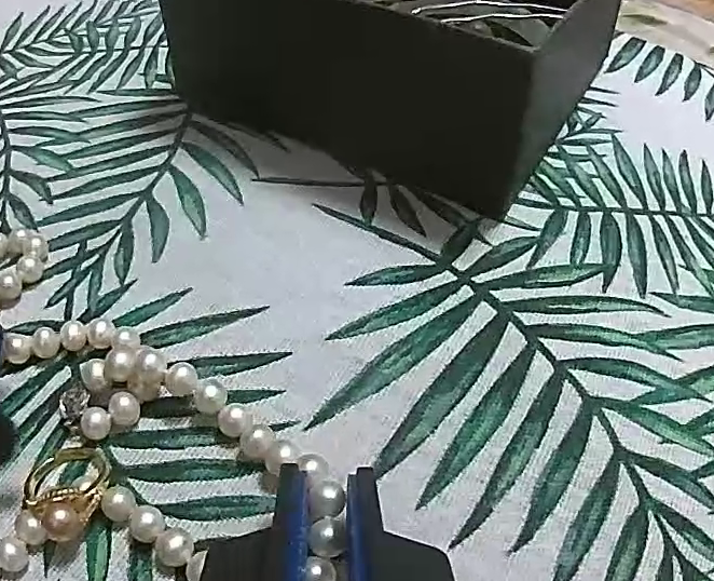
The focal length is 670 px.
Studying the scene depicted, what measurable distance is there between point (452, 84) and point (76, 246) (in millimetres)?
116

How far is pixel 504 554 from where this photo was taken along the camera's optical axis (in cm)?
12.6

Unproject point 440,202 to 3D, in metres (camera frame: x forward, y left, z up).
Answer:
(0.196, -0.025, 0.026)

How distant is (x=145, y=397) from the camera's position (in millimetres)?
148

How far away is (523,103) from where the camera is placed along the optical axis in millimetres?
159

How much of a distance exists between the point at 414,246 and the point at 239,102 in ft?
0.264

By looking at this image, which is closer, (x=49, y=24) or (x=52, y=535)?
(x=52, y=535)

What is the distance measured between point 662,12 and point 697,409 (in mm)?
1088

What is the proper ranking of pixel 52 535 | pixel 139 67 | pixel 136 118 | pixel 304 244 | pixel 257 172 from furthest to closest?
pixel 139 67, pixel 136 118, pixel 257 172, pixel 304 244, pixel 52 535

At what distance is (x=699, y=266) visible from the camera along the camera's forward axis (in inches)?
7.16

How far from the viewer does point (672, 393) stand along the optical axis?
0.499ft

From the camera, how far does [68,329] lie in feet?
0.513

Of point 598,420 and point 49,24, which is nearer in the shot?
point 598,420

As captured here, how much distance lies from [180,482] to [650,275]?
5.39 inches

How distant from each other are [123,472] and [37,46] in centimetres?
22.5

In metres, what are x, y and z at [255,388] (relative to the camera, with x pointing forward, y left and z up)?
(0.152, 0.024, -0.023)

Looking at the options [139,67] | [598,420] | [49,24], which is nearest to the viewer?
[598,420]

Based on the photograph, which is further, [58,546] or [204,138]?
[204,138]

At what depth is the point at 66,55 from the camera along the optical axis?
0.261m

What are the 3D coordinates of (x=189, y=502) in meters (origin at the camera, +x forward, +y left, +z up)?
(0.132, 0.035, -0.045)

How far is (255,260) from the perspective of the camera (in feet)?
0.587

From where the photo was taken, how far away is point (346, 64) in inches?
7.08

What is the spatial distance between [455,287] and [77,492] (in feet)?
0.349
